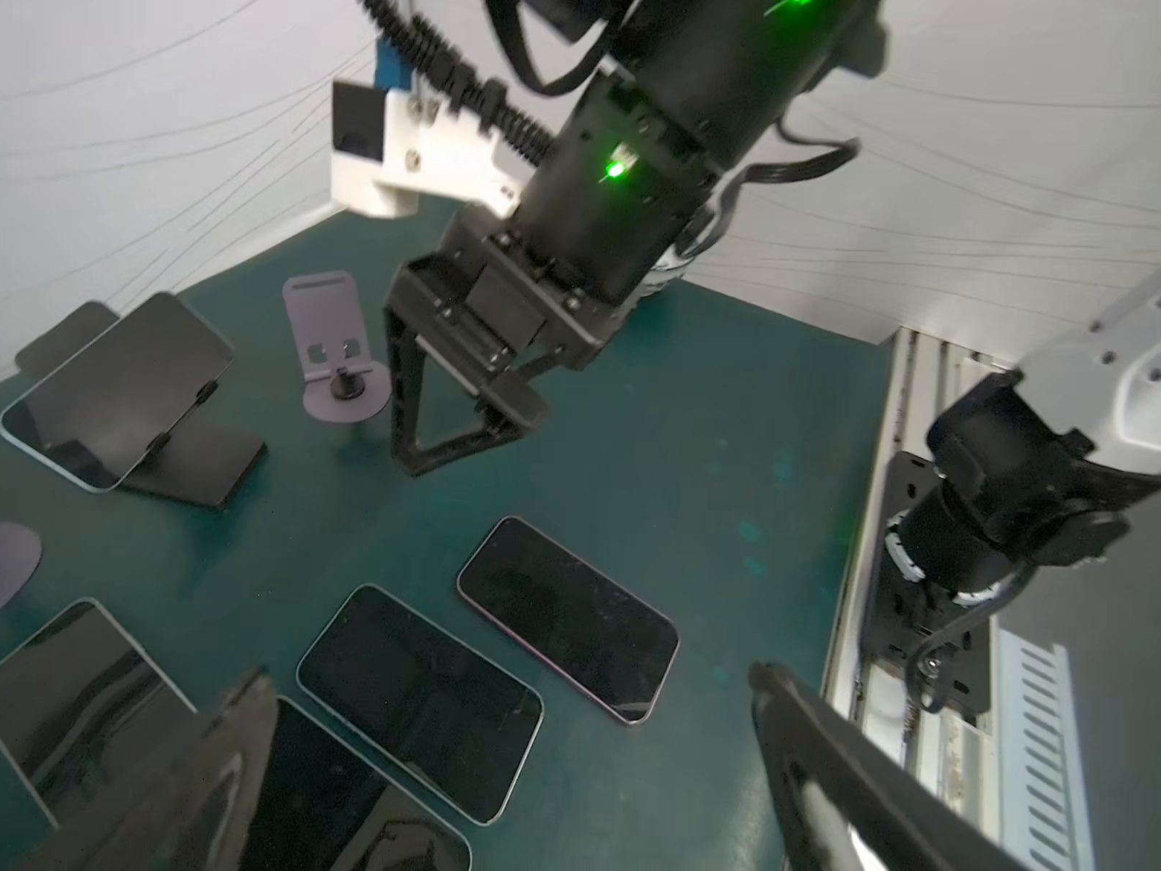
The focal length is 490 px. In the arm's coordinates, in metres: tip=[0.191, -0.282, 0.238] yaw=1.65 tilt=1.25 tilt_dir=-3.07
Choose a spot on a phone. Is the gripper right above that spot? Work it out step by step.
Phone: pixel (604, 639)
Spot straight below the gripper: (495, 850)
Error right in the image ≈ 0.071 m
Error up in the image ≈ 0.102 m
Image right, in the arm's axes = (cos(yaw), sin(yaw)) = (cos(1.65), sin(1.65)) = (-0.079, 0.997)
Image up, in the arm's axes = (-sin(yaw), cos(yaw)) = (-0.997, -0.079)
Move = error right · image right + error up · image up = 0.071 · (-0.079, 0.997) + 0.102 · (-0.997, -0.079) = (-0.107, 0.063) m
Goal = tip + move = (0.191, -0.282) + (-0.107, 0.063) = (0.084, -0.219) m
Length of the move = √((-0.107)² + 0.063²) = 0.124 m
Lined up (within 0.02 m)? 0.124 ≥ 0.02, so no
